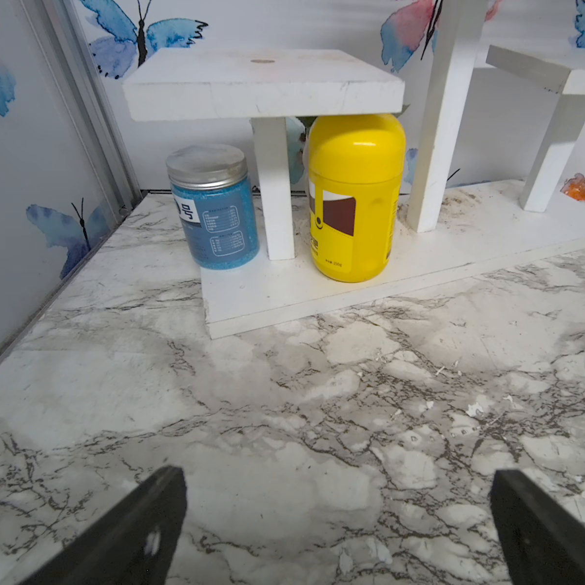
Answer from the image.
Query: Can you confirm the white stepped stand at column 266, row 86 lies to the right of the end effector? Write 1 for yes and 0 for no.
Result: 0
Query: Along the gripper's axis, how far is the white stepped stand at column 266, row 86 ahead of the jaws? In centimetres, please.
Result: The forward offset of the white stepped stand at column 266, row 86 from the gripper's fingertips along the tool axis is 13.6 centimetres.
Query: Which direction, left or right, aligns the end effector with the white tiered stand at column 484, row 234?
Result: The lateral correction needed for the white tiered stand at column 484, row 234 is to the right.
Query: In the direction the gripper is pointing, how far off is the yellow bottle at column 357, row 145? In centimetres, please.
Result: The axial distance from the jaws to the yellow bottle at column 357, row 145 is 17.0 centimetres.
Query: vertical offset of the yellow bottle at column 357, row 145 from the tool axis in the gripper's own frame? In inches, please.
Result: The up/down move of the end effector in its own frame that lines it up with the yellow bottle at column 357, row 145 is 3.0 inches up.
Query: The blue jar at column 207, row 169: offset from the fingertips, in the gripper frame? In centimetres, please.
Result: Using the gripper's own axes, the move from the fingertips to the blue jar at column 207, row 169 is 9.8 centimetres left, 5.8 centimetres up and 20.0 centimetres forward.
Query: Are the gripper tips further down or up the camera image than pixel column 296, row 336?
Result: The gripper tips are further down in the camera image.
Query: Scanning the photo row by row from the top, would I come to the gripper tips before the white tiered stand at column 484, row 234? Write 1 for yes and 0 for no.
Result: 0.
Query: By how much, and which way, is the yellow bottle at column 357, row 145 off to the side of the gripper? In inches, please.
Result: Laterally, the yellow bottle at column 357, row 145 lies away from the gripper tips by 0.5 inches right.
